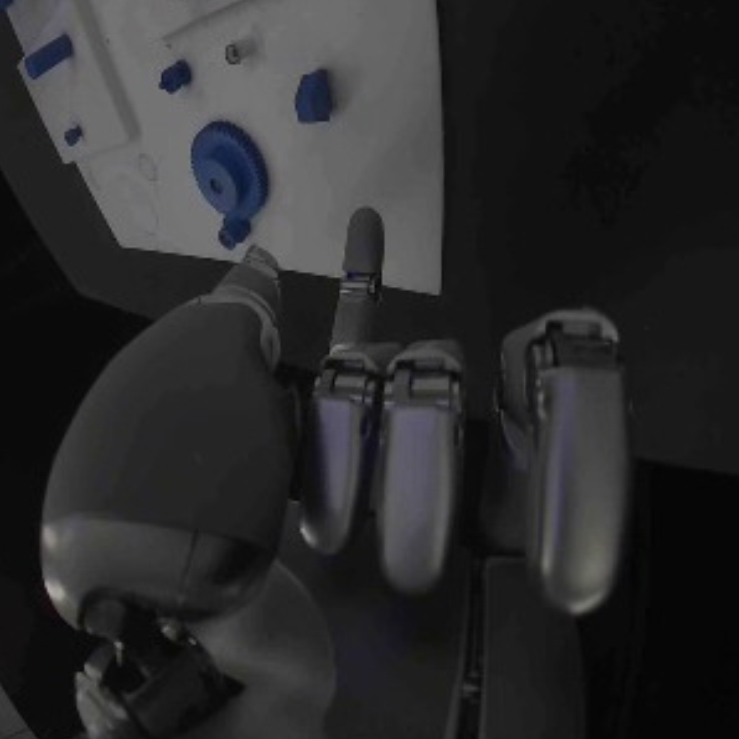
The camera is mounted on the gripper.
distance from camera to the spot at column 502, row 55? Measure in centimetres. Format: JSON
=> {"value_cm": 12.2}
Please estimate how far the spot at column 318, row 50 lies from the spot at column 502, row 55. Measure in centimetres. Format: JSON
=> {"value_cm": 9.0}
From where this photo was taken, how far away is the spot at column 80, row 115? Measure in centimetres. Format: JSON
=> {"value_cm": 17.8}
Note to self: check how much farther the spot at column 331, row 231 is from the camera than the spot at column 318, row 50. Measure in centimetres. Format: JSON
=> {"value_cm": 8.3}
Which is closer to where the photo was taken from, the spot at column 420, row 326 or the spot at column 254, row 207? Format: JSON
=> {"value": "spot at column 254, row 207"}
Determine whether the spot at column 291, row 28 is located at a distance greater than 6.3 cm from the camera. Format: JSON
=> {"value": true}
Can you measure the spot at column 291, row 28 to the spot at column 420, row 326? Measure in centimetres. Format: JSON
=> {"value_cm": 18.8}
